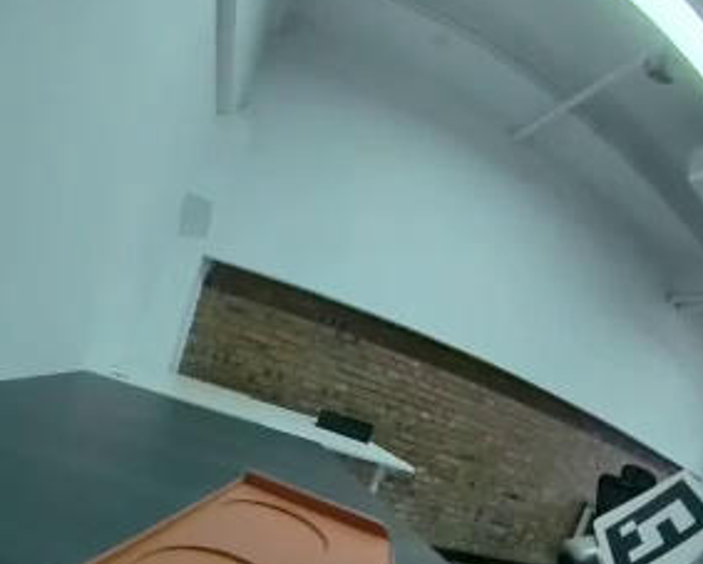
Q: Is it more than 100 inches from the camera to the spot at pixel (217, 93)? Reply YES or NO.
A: NO
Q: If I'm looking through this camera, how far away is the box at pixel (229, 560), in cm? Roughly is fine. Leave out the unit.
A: 15
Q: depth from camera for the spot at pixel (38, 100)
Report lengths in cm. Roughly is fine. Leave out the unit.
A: 48
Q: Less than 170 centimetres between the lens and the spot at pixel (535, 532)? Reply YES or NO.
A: NO
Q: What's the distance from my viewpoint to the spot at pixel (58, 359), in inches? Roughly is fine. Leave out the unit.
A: 29
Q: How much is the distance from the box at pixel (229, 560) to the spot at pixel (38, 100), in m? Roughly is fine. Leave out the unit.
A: 0.70
